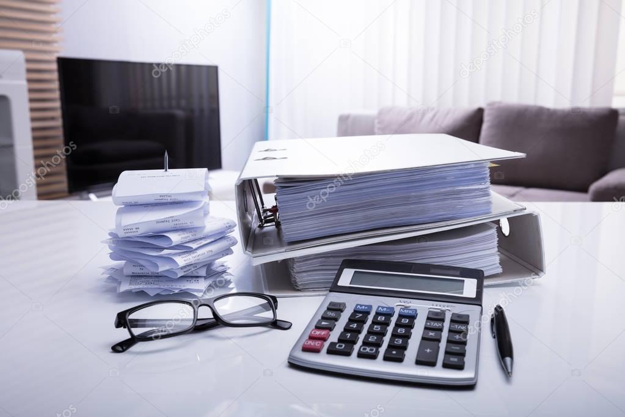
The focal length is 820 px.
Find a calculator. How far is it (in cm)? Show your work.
Position in the image: (397, 323)
Endpoints: (303, 332), (479, 317)
Span in pixels = √((479 − 303)² + (332 − 317)²) = 177 px
Actual span ≈ 14.3 cm
Depth = focal length × actual span ÷ span in pixels = 820 × 14.3 ÷ 177 = 66.2 cm
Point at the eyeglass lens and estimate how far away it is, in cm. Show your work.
Position in the image: (161, 320)
Endpoints: (130, 326), (193, 313)
Span in pixels = √((193 − 130)² + (326 − 313)²) = 64 px
Actual span ≈ 5.5 cm
Depth = focal length × actual span ÷ span in pixels = 820 × 5.5 ÷ 64 = 70.5 cm
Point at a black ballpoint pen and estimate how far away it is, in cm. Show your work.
Position in the image: (503, 338)
Endpoints: (496, 305), (510, 376)
Span in pixels = √((510 − 496)² + (376 − 305)²) = 72 px
Actual span ≈ 5.8 cm
Depth = focal length × actual span ÷ span in pixels = 820 × 5.8 ÷ 72 = 66.1 cm
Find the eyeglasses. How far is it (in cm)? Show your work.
Position in the image: (195, 317)
Endpoints: (115, 326), (277, 306)
Span in pixels = √((277 − 115)² + (326 − 306)²) = 163 px
Actual span ≈ 14.2 cm
Depth = focal length × actual span ÷ span in pixels = 820 × 14.2 ÷ 163 = 71.4 cm
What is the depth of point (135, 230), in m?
0.779
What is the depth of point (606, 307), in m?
0.743
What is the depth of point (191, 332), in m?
0.696
